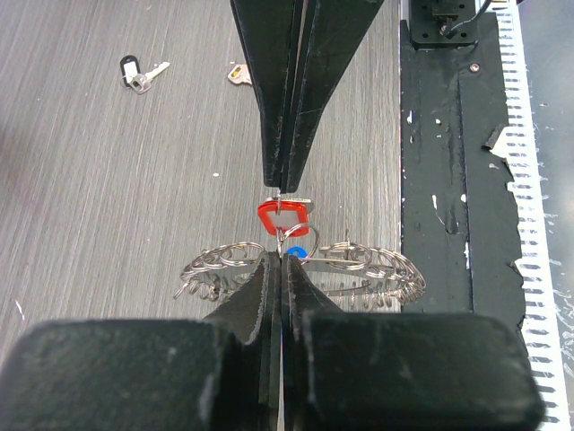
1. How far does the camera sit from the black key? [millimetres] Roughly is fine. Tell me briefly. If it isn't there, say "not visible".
Maybe 419 millimetres.
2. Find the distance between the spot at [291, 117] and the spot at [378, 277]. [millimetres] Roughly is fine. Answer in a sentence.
My estimate is 103 millimetres.
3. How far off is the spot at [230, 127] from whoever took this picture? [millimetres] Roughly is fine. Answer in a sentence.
I'd estimate 386 millimetres.
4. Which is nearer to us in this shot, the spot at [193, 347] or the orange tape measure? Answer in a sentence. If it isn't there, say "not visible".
not visible
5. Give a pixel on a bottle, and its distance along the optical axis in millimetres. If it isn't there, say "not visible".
not visible
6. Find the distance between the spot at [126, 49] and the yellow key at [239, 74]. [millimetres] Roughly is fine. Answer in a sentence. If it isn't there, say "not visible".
It's about 156 millimetres.
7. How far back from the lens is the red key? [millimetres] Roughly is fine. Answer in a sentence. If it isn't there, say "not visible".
I'd estimate 158 millimetres.
